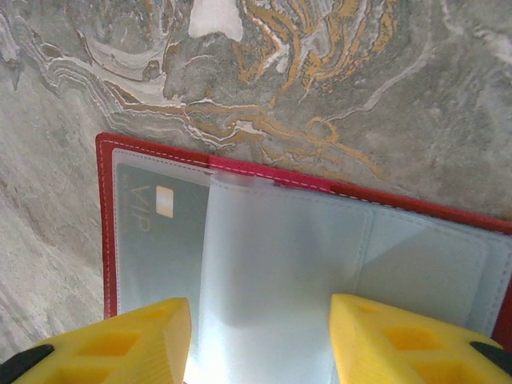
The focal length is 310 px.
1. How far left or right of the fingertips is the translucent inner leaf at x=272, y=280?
Right 0.4 cm
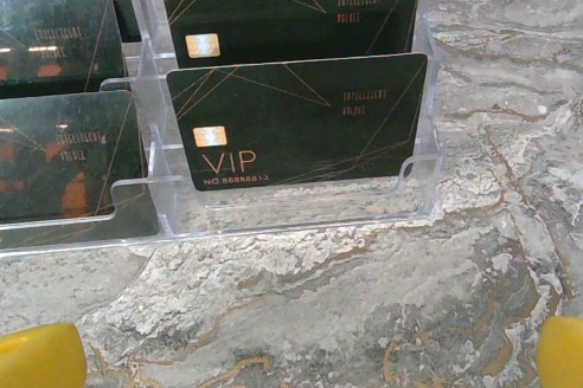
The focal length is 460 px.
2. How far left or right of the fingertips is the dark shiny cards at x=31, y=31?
Left 8.9 cm
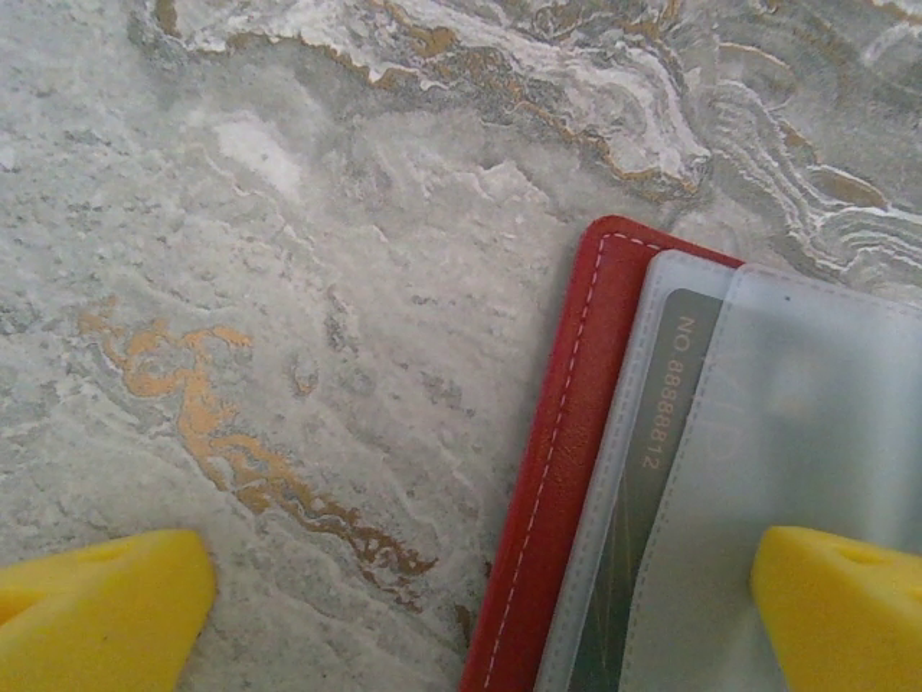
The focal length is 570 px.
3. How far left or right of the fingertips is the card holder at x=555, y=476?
Right 1.3 cm
